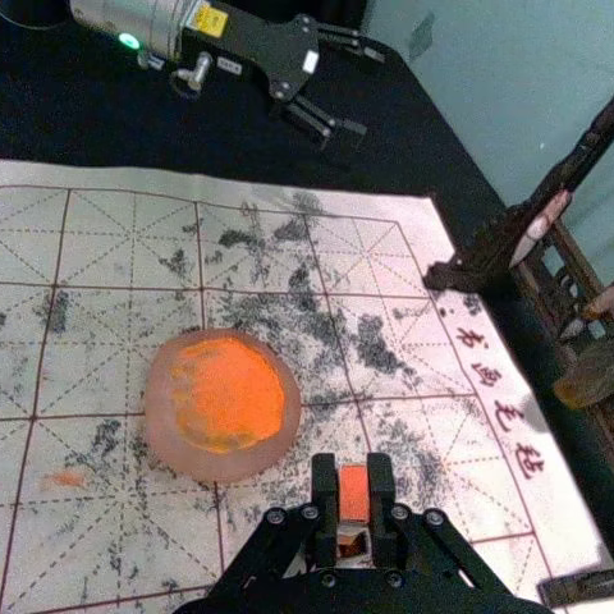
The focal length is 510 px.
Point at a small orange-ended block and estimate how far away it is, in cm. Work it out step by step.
Pixel: (353, 498)
Edges: (354, 464), (354, 521)
Apparent size = 521 − 464 = 57 px
True size ≈ 1.7 cm
Depth = focal length × true size ÷ apparent size = 510 × 1.7 ÷ 57 = 15.2 cm
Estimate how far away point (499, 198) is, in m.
0.585
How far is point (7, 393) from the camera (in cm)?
28.6
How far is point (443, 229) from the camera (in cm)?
51.3
